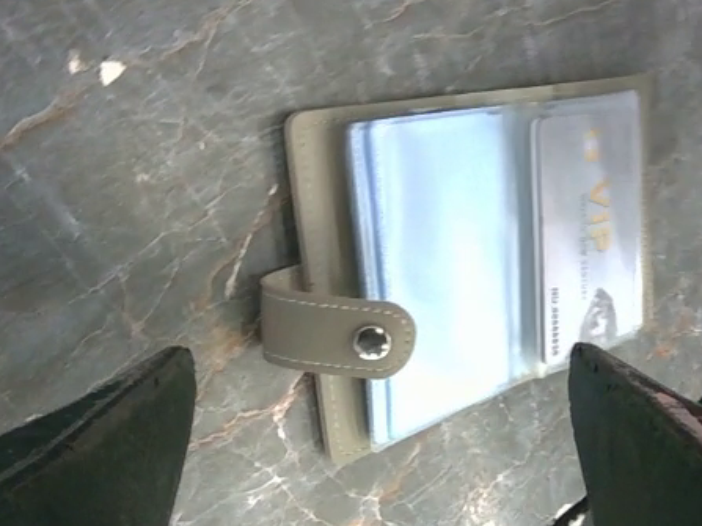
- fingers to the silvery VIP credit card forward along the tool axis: 0.11 meters
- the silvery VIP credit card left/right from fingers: Right: 0.07 meters
